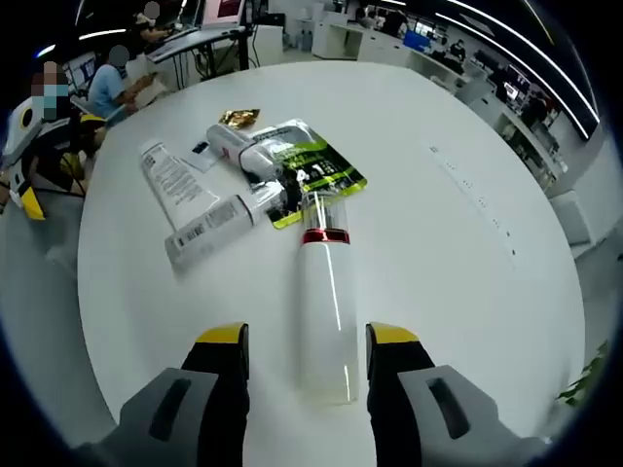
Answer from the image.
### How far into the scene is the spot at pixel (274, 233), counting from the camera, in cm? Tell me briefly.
Relative to the camera, the spot at pixel (274, 233) sits at a depth of 19.6 centimeters.

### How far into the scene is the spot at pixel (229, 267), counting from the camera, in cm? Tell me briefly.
Relative to the camera, the spot at pixel (229, 267) sits at a depth of 17.7 centimeters.

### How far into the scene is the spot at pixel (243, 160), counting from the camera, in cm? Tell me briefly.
Relative to the camera, the spot at pixel (243, 160) sits at a depth of 20.8 centimeters.

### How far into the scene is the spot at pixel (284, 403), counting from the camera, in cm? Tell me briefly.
Relative to the camera, the spot at pixel (284, 403) sits at a depth of 12.6 centimeters.

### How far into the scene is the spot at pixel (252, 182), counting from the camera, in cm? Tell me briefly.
Relative to the camera, the spot at pixel (252, 182) sits at a depth of 21.9 centimeters.

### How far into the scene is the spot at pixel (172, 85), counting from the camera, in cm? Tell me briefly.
Relative to the camera, the spot at pixel (172, 85) sits at a depth of 94.3 centimeters.

